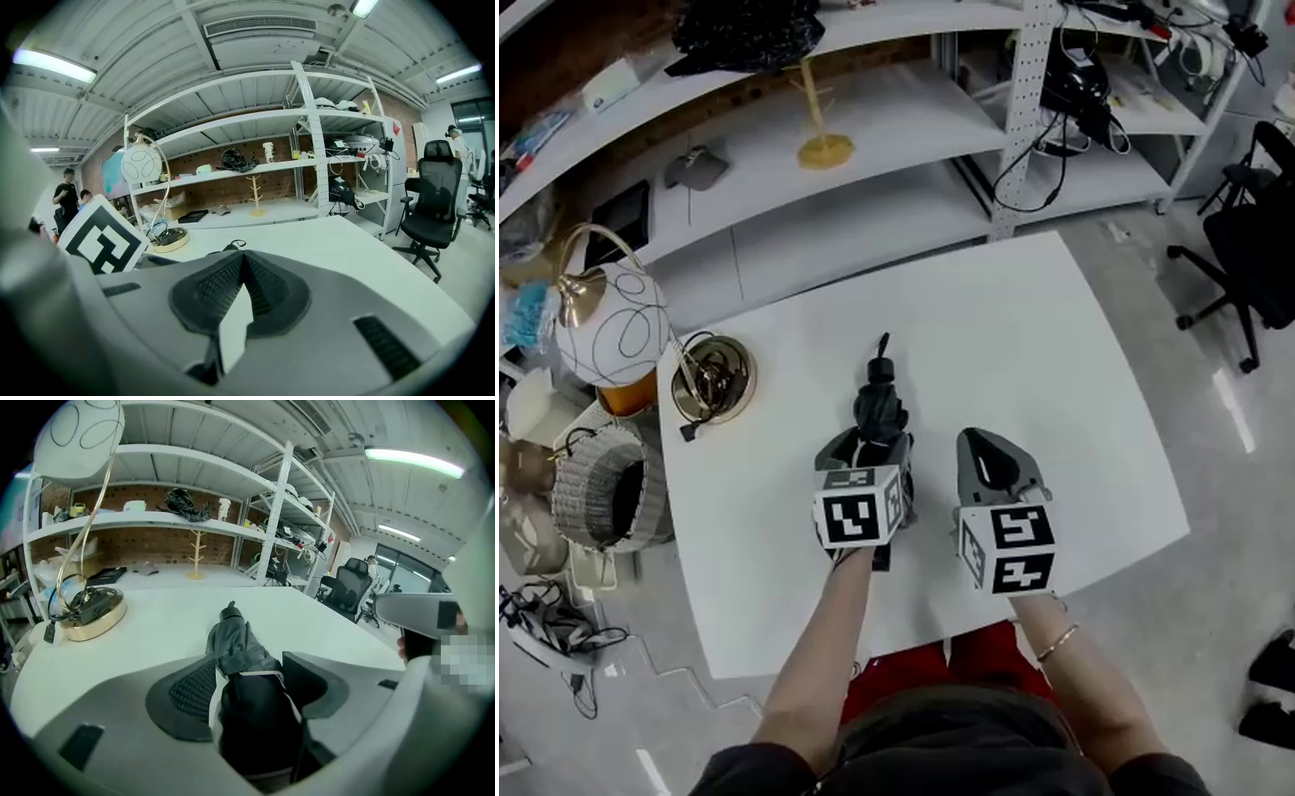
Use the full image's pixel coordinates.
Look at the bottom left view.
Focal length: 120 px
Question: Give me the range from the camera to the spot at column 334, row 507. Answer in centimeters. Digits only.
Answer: 218.9

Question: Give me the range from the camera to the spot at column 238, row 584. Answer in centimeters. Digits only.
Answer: 93.5

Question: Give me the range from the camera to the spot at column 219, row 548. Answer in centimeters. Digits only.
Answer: 136.5

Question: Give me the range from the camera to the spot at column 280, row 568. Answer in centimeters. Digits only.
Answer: 127.7

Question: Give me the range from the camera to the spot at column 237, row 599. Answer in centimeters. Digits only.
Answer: 33.0

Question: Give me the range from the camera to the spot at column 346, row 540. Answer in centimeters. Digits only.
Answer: 343.7

